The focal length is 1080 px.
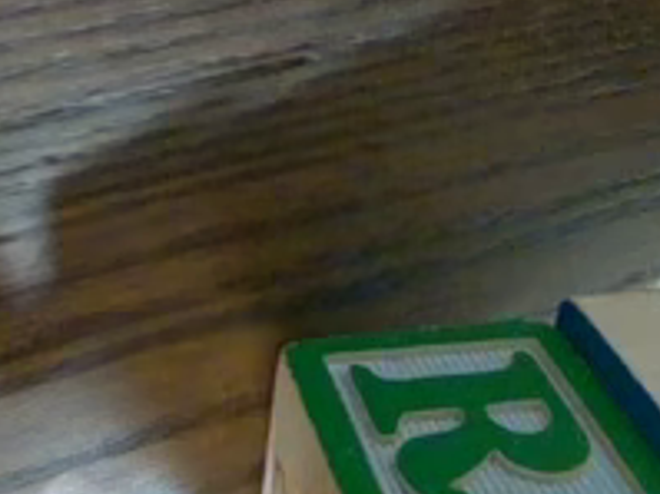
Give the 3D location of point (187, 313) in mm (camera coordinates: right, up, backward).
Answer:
(-13, -6, -97)

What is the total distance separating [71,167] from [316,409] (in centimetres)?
3.1

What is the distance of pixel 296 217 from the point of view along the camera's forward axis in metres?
0.10

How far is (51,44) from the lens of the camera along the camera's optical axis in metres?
0.08

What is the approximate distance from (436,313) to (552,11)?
34mm

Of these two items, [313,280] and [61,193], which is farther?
[313,280]

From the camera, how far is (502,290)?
125 millimetres

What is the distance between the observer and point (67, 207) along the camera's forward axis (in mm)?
84

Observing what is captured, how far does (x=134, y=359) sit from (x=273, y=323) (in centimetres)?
1.5

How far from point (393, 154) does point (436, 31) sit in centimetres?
1.2

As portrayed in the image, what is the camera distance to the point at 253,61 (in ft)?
0.29

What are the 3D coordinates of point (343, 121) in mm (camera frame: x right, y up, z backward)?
(1, 11, -97)

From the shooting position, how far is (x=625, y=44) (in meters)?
0.12

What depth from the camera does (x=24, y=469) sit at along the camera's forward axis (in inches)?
3.73

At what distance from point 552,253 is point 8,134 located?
7.0 centimetres

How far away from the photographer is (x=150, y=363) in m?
0.10

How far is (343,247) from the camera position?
10.5 cm

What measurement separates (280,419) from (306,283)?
0.01 meters

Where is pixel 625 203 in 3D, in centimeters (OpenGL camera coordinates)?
(3.5, 0.5, -13.0)
